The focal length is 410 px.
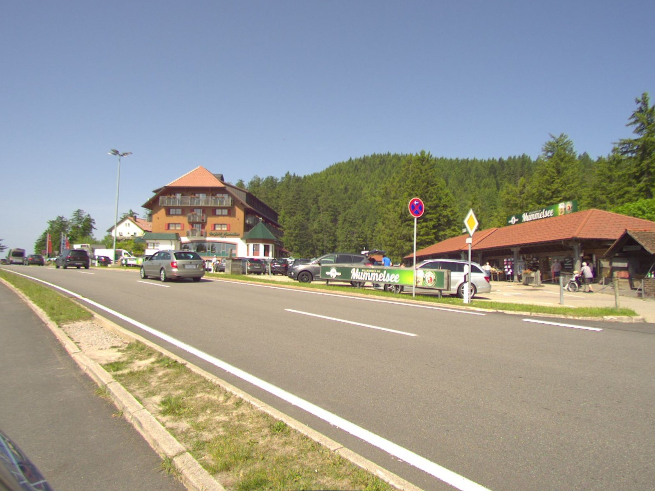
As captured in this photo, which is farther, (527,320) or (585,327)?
(527,320)

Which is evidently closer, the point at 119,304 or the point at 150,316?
the point at 150,316

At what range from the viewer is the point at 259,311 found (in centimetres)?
991

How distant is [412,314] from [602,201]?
73593mm

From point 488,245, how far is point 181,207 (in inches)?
2346

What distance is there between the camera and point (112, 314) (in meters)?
9.16

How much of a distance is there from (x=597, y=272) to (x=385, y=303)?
74.7 feet

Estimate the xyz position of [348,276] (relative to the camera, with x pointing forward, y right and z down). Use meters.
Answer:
(15.42, 0.79, 1.13)

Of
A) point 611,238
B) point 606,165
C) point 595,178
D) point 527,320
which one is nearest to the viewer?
point 527,320

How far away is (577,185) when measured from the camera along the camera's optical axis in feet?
209

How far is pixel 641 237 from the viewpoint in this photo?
23301 mm

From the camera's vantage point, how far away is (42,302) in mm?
10546

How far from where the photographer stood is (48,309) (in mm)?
9636

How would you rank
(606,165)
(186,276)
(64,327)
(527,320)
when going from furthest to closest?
(606,165) → (186,276) → (527,320) → (64,327)

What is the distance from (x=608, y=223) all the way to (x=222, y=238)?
63.8 m

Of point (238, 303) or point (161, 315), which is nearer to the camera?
point (161, 315)

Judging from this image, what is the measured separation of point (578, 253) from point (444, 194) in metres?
46.8

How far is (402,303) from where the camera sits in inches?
469

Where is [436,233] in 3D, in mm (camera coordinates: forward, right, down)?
(70410, 18824, -1935)

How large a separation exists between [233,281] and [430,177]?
54304mm

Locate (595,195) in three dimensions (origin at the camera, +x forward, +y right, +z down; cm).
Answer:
(6866, 4510, -821)

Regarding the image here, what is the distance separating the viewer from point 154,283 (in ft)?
61.4

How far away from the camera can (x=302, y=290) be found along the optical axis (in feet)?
52.2
